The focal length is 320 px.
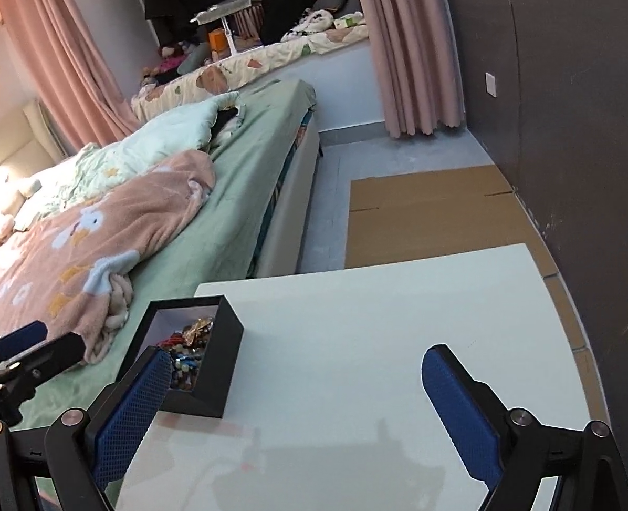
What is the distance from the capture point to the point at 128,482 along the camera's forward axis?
0.757 feet

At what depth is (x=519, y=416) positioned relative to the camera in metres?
0.066

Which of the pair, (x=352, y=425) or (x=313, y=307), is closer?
(x=352, y=425)

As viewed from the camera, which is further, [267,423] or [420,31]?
[420,31]

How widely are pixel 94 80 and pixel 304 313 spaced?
6.860 ft

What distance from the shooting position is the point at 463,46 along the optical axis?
119.0cm

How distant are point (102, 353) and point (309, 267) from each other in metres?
0.766

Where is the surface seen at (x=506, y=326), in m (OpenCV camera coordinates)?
(0.189, 0.068, 0.270)

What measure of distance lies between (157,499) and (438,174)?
140.6 centimetres

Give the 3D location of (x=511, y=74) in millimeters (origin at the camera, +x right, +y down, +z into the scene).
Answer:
(683, -613, 827)

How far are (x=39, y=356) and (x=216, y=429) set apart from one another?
0.197 meters

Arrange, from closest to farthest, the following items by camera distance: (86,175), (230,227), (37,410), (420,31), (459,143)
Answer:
1. (37,410)
2. (230,227)
3. (86,175)
4. (420,31)
5. (459,143)

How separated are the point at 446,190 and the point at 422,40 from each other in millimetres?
740

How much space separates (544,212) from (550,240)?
0.296ft

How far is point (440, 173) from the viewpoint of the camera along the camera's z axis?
1299mm

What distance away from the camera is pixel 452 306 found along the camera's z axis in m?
0.308

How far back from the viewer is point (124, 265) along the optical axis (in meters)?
0.470

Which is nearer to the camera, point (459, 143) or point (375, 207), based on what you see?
point (375, 207)

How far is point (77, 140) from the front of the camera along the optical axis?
1.750 metres

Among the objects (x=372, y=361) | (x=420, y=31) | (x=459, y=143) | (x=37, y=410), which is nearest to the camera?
(x=372, y=361)

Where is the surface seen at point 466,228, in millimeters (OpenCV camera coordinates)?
(516, -90, 1011)

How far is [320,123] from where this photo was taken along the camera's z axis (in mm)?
1708

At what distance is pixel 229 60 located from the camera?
1501 mm
